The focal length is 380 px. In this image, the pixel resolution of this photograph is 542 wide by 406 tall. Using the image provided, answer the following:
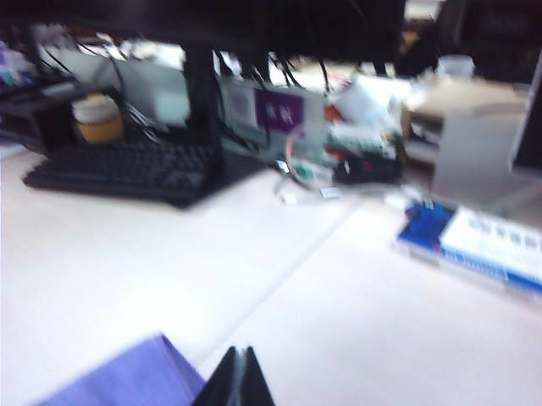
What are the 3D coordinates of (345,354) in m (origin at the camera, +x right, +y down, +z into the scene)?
(0.072, 0.158, 0.398)

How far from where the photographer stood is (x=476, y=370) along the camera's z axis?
1.233 feet

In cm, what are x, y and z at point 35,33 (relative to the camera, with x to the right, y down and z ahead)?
(-58.2, -40.9, 93.4)

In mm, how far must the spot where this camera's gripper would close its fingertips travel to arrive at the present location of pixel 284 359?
327

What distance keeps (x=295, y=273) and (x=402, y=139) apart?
328 mm

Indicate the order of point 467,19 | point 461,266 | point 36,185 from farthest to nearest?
point 36,185 > point 467,19 > point 461,266

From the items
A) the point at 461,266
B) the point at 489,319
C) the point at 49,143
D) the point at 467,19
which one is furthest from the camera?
the point at 49,143

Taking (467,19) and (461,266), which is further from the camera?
(467,19)

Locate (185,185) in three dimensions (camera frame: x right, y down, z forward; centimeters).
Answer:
(-15.0, -2.7, 64.3)

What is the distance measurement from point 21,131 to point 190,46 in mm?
530

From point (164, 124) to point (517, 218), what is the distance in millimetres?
702

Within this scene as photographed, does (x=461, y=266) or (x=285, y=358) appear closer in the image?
(x=285, y=358)

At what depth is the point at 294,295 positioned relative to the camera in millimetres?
473

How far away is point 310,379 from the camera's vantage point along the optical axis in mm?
377

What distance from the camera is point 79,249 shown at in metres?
0.57

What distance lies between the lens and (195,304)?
46.7 centimetres

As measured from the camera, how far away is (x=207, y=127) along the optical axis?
72.8cm

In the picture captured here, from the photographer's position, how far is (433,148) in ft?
2.09

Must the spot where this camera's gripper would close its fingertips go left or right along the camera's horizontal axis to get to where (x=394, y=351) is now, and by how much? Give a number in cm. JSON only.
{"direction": "right", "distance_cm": 13.1}

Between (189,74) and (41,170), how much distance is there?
34.2 centimetres

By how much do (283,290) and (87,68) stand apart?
87.1cm

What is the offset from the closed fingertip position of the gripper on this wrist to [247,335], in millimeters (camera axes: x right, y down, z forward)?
(-22, 110, 329)

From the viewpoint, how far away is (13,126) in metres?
0.85

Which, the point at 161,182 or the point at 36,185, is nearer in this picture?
the point at 161,182

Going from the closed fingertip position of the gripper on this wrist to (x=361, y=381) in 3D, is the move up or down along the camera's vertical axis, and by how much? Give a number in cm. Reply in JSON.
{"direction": "down", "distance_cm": 13.6}

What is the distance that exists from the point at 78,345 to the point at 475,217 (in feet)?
1.70

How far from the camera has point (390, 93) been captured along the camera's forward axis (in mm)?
773
